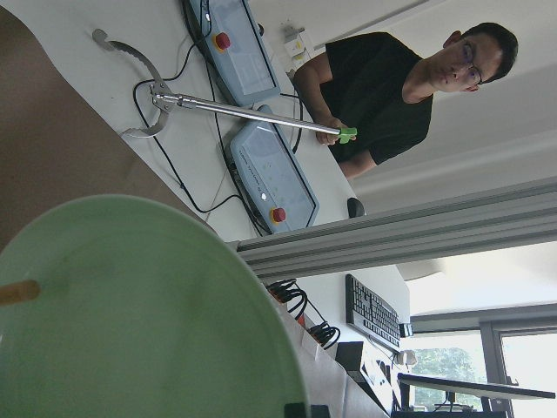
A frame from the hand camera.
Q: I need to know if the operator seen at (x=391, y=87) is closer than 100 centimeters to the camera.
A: no
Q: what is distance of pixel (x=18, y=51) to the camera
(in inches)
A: 14.0 inches, roughly.
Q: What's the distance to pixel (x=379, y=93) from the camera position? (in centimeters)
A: Somewhere near 140.9 centimeters.
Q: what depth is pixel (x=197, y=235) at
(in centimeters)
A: Around 20.1 centimeters.
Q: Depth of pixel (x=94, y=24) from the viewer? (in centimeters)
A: That's 57.4 centimeters.
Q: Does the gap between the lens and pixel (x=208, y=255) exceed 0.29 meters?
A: no
